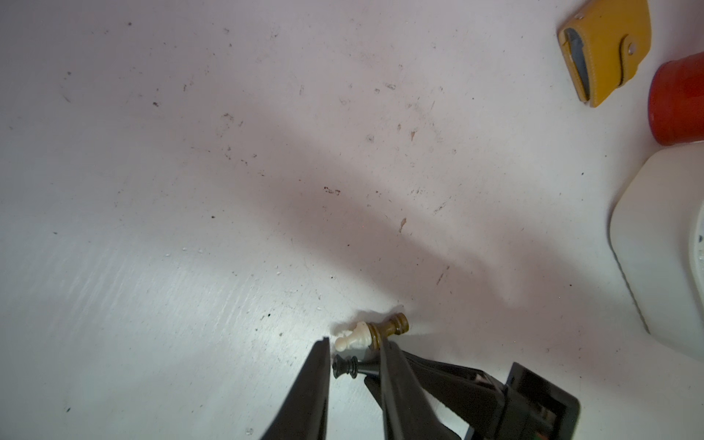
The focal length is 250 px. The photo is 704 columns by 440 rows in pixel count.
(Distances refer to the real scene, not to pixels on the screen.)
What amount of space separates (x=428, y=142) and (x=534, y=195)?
0.408 ft

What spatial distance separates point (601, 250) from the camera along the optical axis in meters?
0.273

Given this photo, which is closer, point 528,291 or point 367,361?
point 367,361

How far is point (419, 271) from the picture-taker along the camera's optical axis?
0.193m

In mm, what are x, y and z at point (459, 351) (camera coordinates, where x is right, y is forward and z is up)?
(92, 213, -109)

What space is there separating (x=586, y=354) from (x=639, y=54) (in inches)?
11.75

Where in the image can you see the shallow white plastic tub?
(655,243)

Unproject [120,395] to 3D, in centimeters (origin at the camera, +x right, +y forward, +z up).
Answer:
(-12.7, 13.4, -9.2)

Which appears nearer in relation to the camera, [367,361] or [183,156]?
[183,156]

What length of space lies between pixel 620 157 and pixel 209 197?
40.6cm

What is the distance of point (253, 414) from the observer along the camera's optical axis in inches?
6.23

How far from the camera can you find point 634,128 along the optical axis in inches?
10.94

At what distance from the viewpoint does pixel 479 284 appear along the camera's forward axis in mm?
215

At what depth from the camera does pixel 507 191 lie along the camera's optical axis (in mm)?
218

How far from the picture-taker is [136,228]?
131 millimetres

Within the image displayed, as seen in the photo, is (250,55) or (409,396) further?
(250,55)

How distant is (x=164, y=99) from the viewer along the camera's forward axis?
0.131m

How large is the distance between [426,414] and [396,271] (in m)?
0.126
